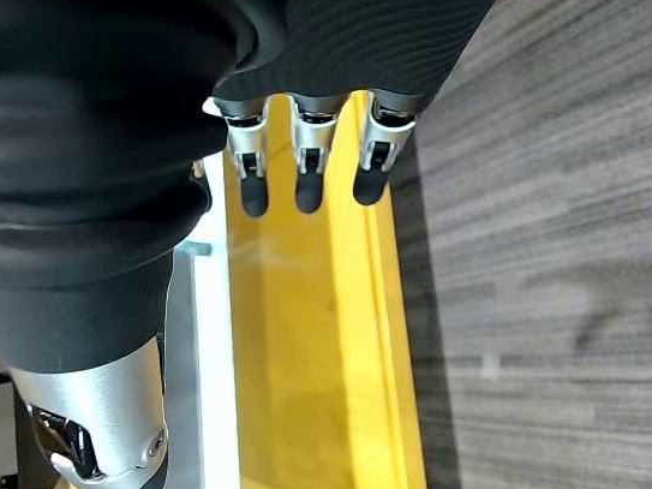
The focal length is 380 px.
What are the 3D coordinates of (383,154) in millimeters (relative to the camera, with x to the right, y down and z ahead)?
(23, -37, 162)

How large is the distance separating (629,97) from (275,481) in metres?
0.781

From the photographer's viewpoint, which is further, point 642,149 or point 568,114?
point 568,114

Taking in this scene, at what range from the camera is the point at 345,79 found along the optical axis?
100mm

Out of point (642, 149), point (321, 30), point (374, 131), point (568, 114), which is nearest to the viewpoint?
point (321, 30)

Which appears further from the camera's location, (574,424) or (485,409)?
(485,409)

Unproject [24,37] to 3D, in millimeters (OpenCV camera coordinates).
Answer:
(-33, -22, 40)

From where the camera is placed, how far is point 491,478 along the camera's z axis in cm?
57.8

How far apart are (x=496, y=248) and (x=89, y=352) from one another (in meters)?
0.626

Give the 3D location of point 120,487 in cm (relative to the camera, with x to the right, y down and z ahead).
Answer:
(-5.2, 6.2, 8.9)

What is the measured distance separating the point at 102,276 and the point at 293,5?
58mm

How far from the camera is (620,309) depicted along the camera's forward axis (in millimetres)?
505

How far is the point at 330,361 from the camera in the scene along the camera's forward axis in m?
0.575

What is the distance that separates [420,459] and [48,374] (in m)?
0.537

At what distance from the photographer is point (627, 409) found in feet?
1.597

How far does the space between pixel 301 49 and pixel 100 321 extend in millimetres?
70

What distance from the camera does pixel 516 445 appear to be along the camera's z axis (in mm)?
562

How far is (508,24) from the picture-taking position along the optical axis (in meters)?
0.639

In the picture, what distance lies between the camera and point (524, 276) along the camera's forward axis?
22.96 inches

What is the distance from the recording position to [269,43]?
6.8 cm

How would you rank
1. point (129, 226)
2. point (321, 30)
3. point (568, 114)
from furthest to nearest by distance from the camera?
point (568, 114), point (321, 30), point (129, 226)

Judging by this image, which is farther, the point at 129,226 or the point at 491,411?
the point at 491,411
